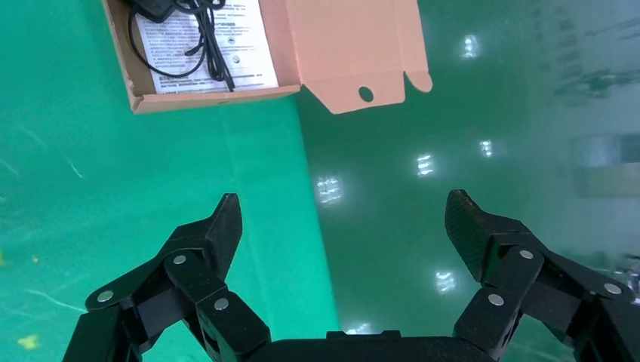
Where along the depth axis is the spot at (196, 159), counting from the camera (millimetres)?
It's roughly 367 mm from the lens.
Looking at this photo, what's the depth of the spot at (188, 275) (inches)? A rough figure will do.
Estimated at 4 in.
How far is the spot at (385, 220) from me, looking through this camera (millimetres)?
I'd estimate 519 mm.
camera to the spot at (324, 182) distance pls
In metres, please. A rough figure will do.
That's 0.46 m.
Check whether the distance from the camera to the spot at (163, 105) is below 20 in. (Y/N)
Y
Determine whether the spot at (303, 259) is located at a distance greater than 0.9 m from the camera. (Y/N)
N
